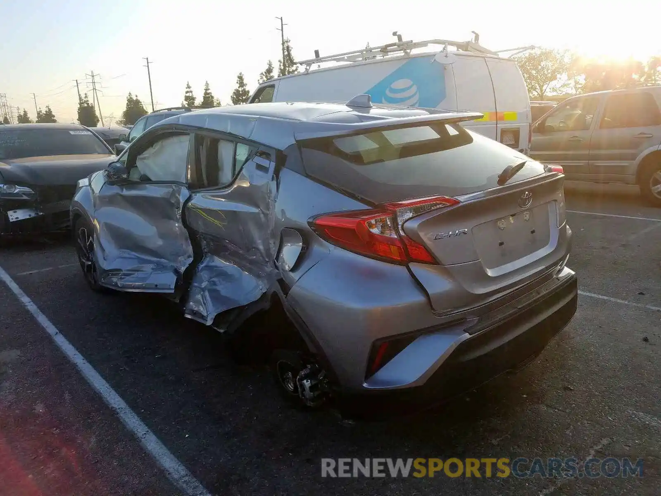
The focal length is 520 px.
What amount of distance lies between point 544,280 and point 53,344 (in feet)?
11.6

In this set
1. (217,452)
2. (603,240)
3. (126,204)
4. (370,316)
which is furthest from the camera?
(603,240)

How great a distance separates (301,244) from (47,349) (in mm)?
2585

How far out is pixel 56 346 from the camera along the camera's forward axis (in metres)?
3.98

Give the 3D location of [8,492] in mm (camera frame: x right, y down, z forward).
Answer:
(-1513, 1147, 2453)

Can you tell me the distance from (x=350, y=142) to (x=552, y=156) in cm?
815

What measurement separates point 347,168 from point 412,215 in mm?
470

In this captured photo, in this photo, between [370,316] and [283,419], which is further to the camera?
[283,419]

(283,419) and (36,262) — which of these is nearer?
(283,419)

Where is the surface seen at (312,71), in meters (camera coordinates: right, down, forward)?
(-0.35, -3.50, 10.35)

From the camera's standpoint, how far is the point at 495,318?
2.46m

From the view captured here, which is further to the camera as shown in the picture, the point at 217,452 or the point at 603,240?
the point at 603,240

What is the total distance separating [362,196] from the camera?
2389 millimetres

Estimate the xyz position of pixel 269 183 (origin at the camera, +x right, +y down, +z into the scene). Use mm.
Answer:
(-320, -339, 2762)

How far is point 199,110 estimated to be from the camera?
13.1 ft

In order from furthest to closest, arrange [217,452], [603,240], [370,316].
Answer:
[603,240] > [217,452] > [370,316]

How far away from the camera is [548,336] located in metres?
2.74

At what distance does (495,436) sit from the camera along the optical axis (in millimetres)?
2680

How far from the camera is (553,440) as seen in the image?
103 inches

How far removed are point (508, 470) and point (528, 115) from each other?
300 inches

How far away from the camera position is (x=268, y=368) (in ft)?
11.4

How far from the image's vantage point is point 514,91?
28.5 ft

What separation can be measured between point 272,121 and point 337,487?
1.91m
